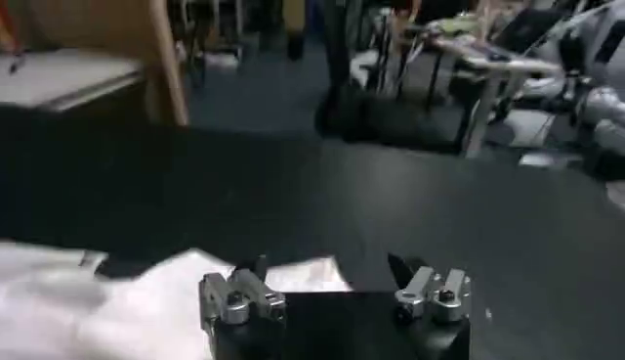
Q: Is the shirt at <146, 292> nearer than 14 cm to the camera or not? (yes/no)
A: No.
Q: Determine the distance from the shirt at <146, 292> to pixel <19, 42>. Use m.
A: 1.525
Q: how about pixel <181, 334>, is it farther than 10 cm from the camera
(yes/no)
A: Yes.
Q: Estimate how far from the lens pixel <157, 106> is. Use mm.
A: 1270
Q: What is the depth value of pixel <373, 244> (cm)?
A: 37.1
